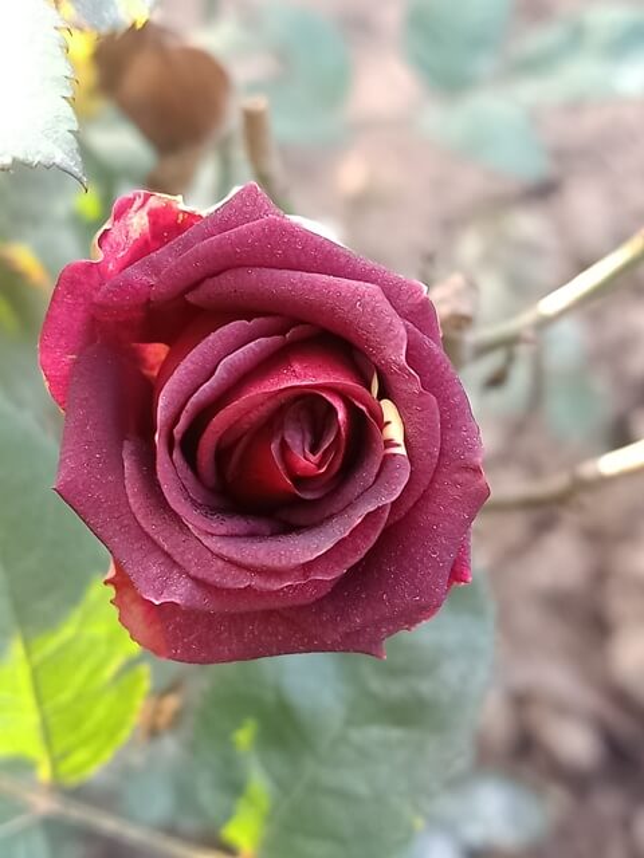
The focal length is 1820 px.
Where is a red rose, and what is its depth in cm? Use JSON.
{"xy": [258, 435], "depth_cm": 28.5}
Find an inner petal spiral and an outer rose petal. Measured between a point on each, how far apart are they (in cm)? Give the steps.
Inner petal spiral: at (290, 452), depth ≈ 28.2 cm
Outer rose petal: at (219, 630), depth ≈ 27.7 cm
Gap in the image plane ≈ 2.9 cm
Depth gap = 28.2 − 27.7 = 0.5 cm
Straight-line distance = √(gap in the image plane² + depth gap²) = √(2.9² + 0.5²) = 2.9 cm
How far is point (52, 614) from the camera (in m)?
0.37
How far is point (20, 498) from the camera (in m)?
0.35
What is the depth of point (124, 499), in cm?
27.3
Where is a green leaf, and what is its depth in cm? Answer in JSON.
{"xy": [348, 738], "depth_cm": 40.1}
